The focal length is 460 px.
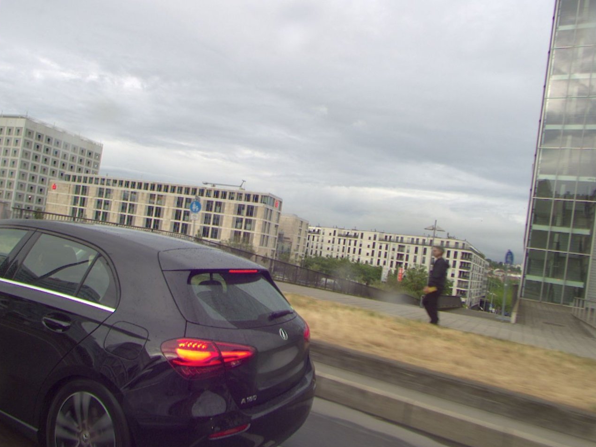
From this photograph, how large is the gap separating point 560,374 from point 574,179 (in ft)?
113

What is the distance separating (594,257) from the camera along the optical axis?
38.8 metres

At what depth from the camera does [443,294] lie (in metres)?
9.58

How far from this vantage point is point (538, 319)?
72.7 ft

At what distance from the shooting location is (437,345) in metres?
6.59

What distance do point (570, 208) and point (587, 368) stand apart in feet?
130

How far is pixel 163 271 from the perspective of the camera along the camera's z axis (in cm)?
241

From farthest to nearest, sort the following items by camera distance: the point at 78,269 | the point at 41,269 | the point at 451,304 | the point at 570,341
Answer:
the point at 451,304
the point at 570,341
the point at 41,269
the point at 78,269

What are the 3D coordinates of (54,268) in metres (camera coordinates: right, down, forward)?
(-1.53, 0.27, 2.74)

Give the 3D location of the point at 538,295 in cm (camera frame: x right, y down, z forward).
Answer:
(1889, 557, 3930)

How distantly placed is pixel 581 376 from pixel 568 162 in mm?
39499

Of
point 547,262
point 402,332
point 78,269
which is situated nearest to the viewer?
point 78,269

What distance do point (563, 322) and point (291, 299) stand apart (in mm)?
22879

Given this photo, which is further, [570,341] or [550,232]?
[550,232]

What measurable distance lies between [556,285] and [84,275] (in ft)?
150

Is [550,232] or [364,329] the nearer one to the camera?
[364,329]

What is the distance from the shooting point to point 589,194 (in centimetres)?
4004

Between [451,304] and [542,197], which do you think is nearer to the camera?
[542,197]

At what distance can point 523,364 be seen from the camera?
6438mm

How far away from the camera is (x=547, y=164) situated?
40.8m

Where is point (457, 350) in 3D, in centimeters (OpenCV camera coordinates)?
(214, 167, 657)

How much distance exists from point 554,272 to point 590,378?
35.8 m

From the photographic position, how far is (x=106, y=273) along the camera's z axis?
2.65 meters
